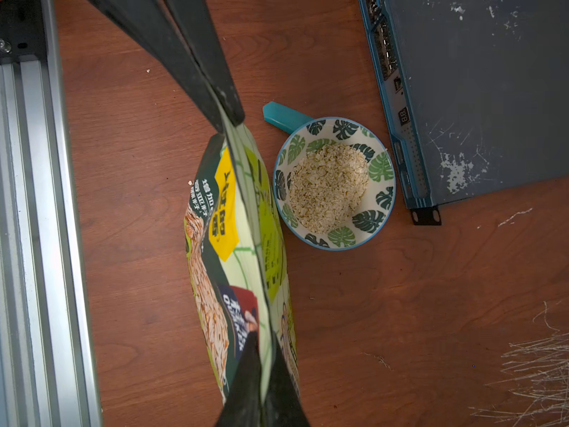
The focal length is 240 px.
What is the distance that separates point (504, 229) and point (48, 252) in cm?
55.0

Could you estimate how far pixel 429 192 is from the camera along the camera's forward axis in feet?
0.886

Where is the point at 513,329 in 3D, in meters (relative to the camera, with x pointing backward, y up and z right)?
(-0.326, -0.134, 0.282)

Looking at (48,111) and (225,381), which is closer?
(225,381)

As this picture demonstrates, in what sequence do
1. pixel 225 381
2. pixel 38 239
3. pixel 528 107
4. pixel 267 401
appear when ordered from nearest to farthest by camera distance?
1. pixel 267 401
2. pixel 225 381
3. pixel 38 239
4. pixel 528 107

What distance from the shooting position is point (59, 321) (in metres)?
0.244

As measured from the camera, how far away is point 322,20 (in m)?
0.308

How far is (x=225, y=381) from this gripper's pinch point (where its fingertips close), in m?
0.031

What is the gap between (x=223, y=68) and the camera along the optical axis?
0.074 m

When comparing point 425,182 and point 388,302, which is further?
point 388,302

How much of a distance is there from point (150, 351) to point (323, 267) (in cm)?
21.4

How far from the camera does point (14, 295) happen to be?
9.33 inches

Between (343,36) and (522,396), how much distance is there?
47.1 centimetres

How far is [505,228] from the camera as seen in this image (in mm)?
331

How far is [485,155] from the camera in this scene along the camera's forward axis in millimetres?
280

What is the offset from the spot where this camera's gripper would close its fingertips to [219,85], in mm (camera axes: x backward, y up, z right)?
(21, 87, -13)

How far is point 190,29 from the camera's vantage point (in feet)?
0.211

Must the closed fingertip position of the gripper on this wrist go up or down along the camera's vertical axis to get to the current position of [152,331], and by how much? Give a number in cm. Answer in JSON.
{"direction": "down", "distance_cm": 7.5}

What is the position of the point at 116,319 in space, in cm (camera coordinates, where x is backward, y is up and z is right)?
(-25.3, -11.0, -18.9)

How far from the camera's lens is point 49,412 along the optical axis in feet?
0.780

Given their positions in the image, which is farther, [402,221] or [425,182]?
[402,221]

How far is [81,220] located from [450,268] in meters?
0.443

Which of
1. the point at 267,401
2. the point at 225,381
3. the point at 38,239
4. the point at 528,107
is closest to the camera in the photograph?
the point at 267,401

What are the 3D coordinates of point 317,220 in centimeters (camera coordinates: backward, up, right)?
(-27.7, -0.7, 3.6)

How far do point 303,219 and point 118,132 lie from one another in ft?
0.767

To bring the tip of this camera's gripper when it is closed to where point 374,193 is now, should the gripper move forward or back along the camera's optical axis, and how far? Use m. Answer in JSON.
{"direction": "forward", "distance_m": 0.173}
